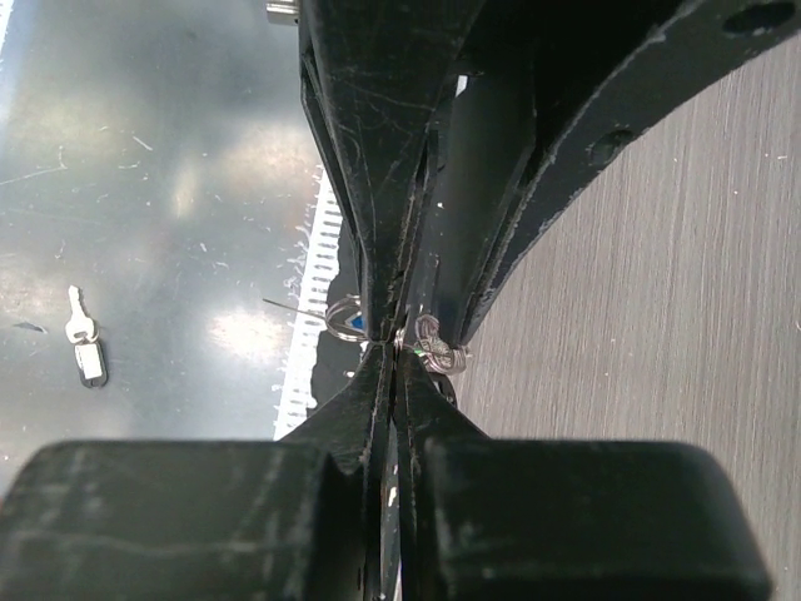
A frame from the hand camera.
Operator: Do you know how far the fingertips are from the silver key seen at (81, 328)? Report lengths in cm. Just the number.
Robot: 42.9
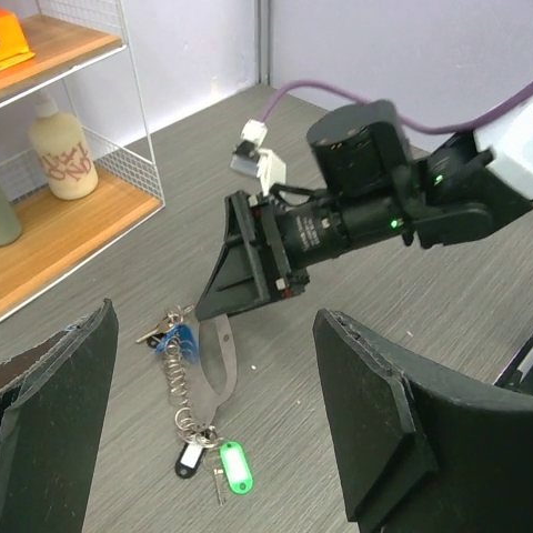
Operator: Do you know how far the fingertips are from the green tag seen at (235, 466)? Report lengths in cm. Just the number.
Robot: 30.5
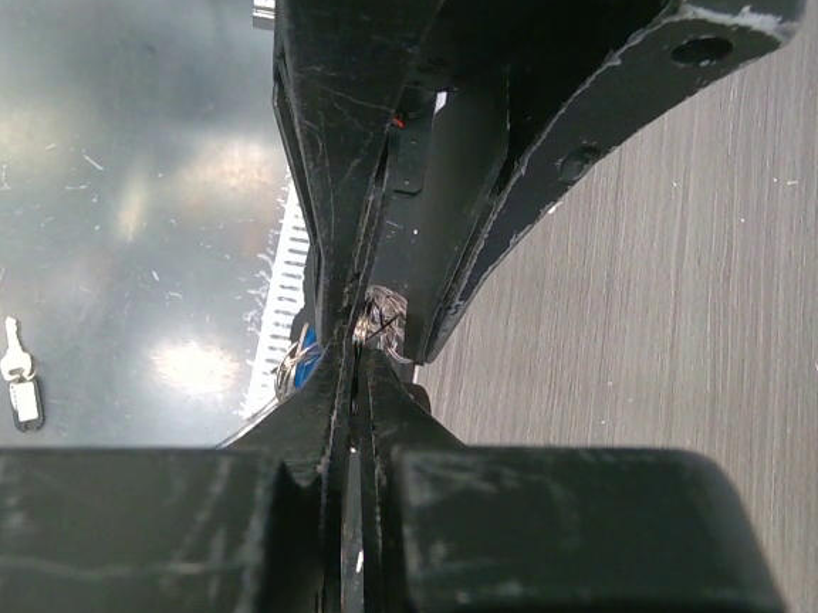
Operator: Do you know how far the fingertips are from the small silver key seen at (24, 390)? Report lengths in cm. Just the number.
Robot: 42.6
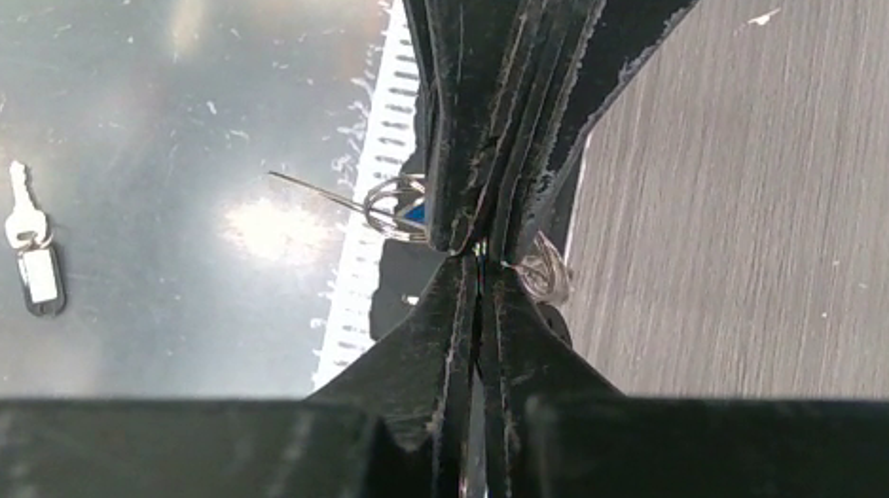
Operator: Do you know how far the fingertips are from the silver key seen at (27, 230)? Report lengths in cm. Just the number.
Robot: 42.4
